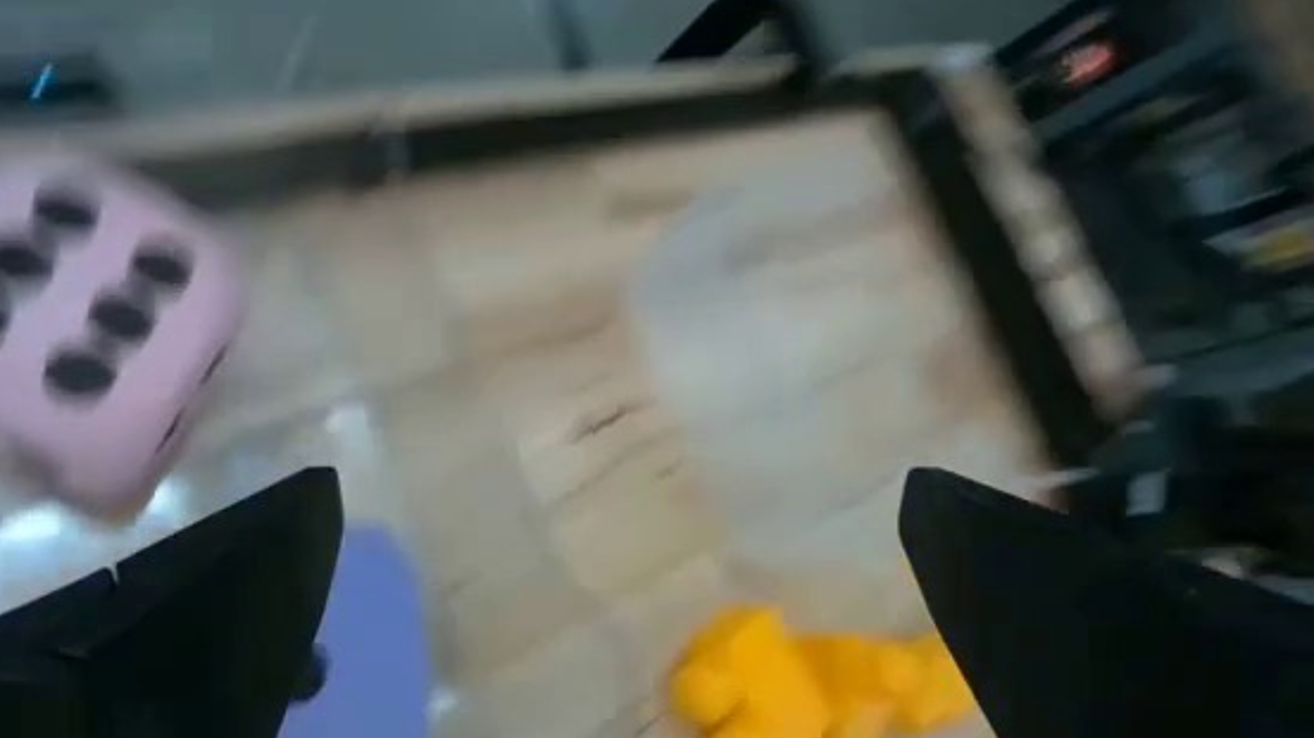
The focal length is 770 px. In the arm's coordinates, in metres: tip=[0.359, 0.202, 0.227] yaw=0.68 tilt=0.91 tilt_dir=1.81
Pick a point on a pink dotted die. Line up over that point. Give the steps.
Pink dotted die: pixel (51, 329)
Going straight down, the gripper lands at: (363, 624)
Gap right in the image ≈ -0.095 m
Gap up in the image ≈ 0.069 m
Image right, in the arm's axes = (cos(yaw), sin(yaw)) = (cos(0.68), sin(0.68)) = (0.778, 0.629)
Image up, in the arm's axes = (-sin(yaw), cos(yaw)) = (-0.629, 0.778)
Move = gap right × image right + gap up × image up = -0.095 × (0.778, 0.629) + 0.069 × (-0.629, 0.778) = (-0.117, -0.006) m
Goal = tip + move = (0.359, 0.202) + (-0.117, -0.006) = (0.242, 0.196) m
Distance to move = √((-0.117)² + (-0.006)²) = 0.117 m
Already lined up (within 0.02 m)? 0.117 ≥ 0.02, so no
